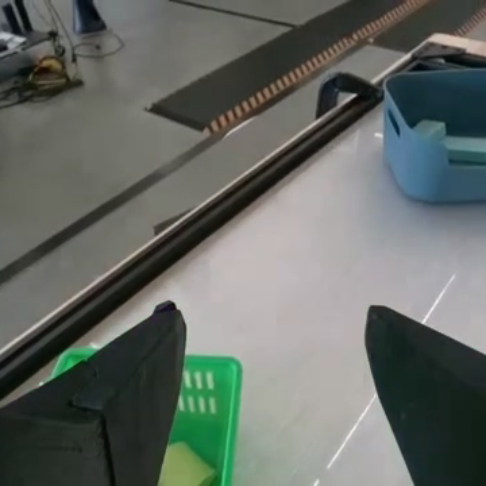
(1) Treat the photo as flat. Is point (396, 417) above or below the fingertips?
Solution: In the photo, point (396, 417) is below the fingertips.
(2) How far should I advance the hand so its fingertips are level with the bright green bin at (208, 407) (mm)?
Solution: 142 mm in the pointing direction.
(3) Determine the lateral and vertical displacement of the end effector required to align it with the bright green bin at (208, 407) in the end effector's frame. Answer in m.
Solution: Move 0.030 m to the left and 0.145 m down.
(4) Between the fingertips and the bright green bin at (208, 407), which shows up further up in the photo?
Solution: In the photo, the fingertips appear further up.
